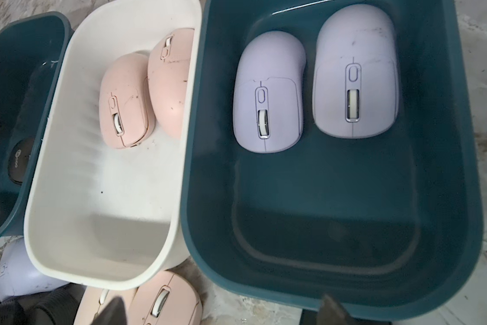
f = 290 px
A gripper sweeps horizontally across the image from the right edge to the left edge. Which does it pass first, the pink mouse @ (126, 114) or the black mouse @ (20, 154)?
the pink mouse
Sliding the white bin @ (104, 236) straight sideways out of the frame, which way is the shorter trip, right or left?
left
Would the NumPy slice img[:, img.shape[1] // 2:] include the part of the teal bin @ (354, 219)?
yes
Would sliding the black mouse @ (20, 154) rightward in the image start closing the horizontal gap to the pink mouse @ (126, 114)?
yes
